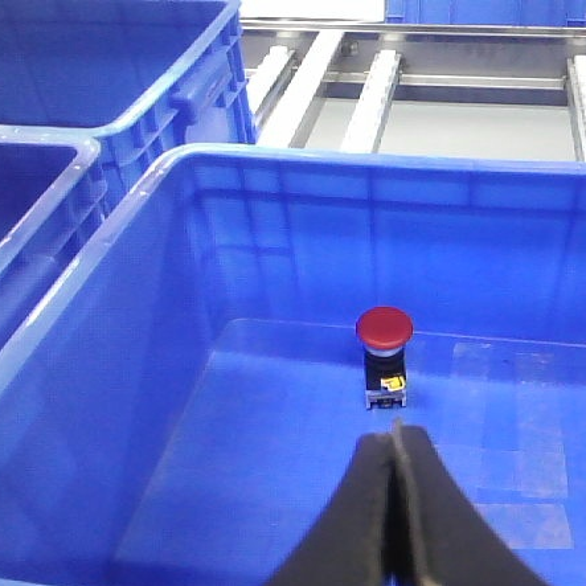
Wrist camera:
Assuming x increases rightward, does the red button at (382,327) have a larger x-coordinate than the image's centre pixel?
yes
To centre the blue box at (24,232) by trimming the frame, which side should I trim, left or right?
right
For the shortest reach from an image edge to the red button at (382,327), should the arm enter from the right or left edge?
right
